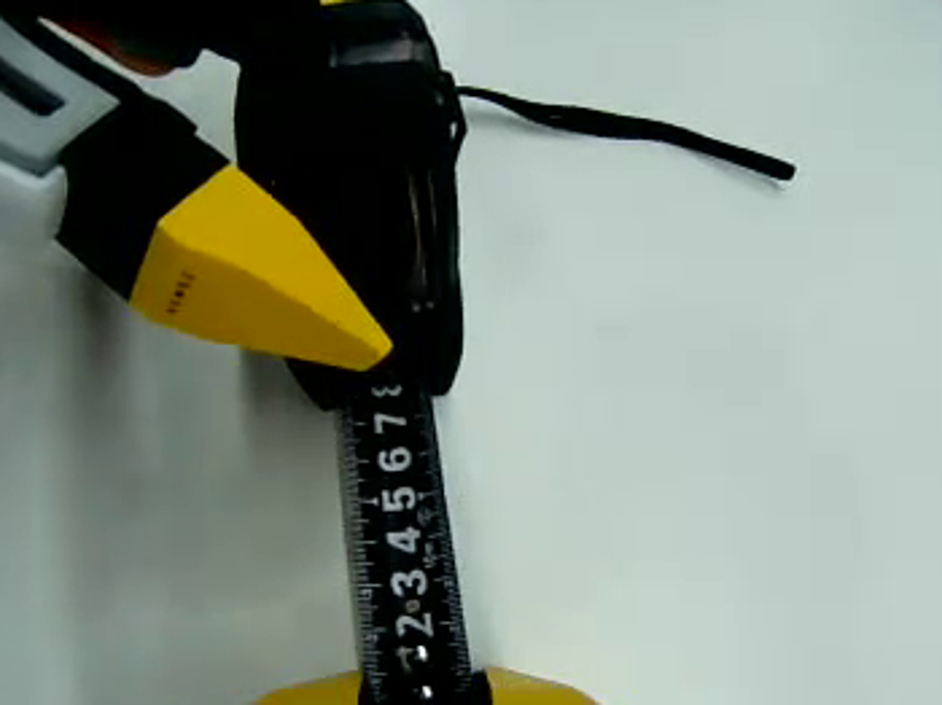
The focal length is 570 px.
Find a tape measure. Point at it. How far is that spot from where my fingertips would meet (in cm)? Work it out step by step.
Where the fingertips would meet: pixel (445, 665), depth: about 12.5 cm
Tape measure: pixel (413, 644), depth: about 11.4 cm
Forward = object depth - fingertip depth = 11.4 - 12.5 = -1.1 cm
Right of the fingertips: about -0.7 cm
Down from the fingertips: about -1.1 cm
Distance = sqrt(forward^2 + right^2 + down^2) = sqrt((-1.1)^2 + (-0.7)^2 + (-1.1)^2) = 1.7 cm
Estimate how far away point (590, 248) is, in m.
0.17
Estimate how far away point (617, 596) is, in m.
0.13
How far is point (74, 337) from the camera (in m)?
0.17
